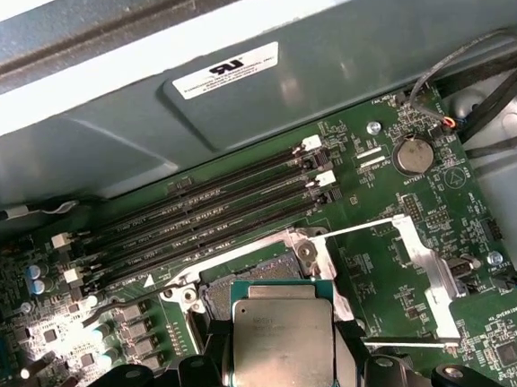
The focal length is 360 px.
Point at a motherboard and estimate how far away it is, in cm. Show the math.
Location: (363, 200)
Endpoints: (11, 242), (501, 241)
Apparent span = √((501 − 11)² + (242 − 241)²) = 490 px
Real span ≈ 28.6 cm
Depth = focal length × real span / apparent span = 360 × 28.6 / 490 = 21.0 cm
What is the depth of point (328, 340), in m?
0.140
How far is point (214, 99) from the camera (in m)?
0.118
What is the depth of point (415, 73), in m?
0.191
